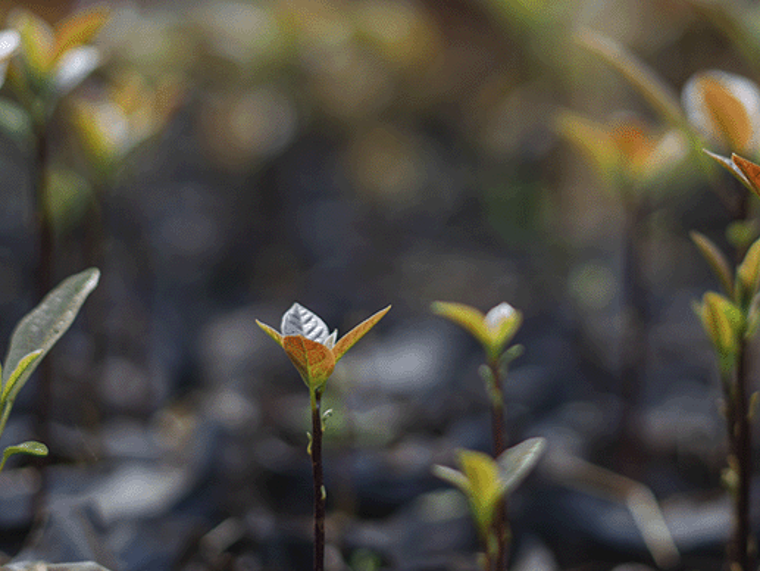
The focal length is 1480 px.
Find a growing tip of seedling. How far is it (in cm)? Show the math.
Location: (316, 342)
Opposite edges: (271, 337), (390, 309)
Span in pixels = √((390 - 271)² + (337 - 309)²) = 122 px
Physical span ≈ 4.0 cm
Distance from the camera = focal length × physical span / span in pixels = 1480 × 4.0 / 122 = 48.5 cm
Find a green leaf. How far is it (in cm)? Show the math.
Location: (44, 328)
Opposite edges: (2, 406), (85, 271)
Span in pixels = √((85 - 2)² + (406 - 271)²) = 158 px
Physical span ≈ 5.2 cm
Distance from the camera = focal length × physical span / span in pixels = 1480 × 5.2 / 158 = 48.7 cm
